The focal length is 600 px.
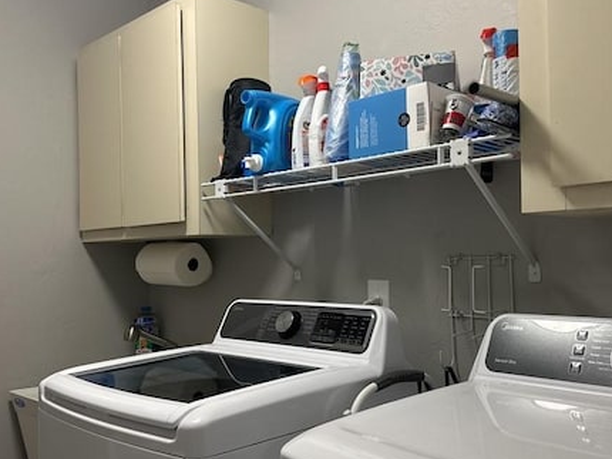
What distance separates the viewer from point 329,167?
5.02 ft

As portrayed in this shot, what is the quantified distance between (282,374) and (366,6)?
1137 millimetres

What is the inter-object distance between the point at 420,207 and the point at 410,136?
400 millimetres

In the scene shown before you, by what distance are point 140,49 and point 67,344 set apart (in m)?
1.21

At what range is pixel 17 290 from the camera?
2301 millimetres

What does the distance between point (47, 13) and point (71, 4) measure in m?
0.12

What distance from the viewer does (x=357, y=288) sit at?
1837 millimetres

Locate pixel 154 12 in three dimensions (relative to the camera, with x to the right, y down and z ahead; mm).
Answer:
(-531, -760, 2095)

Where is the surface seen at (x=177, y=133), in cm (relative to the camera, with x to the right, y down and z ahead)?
(-43, -32, 199)

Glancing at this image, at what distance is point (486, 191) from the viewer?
1.31 meters

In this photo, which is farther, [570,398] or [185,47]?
[185,47]

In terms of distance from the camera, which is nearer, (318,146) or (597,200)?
(597,200)

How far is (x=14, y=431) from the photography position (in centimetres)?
226

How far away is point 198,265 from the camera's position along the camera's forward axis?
7.36ft

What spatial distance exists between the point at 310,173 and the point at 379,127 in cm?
28

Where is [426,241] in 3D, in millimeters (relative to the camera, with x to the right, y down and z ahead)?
(334, 34, 1674)

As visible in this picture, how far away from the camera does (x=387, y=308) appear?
5.32 feet

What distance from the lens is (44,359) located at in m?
2.36

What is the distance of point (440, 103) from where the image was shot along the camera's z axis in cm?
132

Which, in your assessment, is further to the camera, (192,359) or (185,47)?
(185,47)

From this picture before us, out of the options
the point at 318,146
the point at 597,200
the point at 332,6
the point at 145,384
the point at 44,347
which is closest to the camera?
the point at 597,200

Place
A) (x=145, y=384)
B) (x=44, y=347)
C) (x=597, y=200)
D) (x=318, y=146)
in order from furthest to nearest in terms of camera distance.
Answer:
(x=44, y=347) → (x=318, y=146) → (x=145, y=384) → (x=597, y=200)

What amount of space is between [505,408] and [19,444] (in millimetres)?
1976
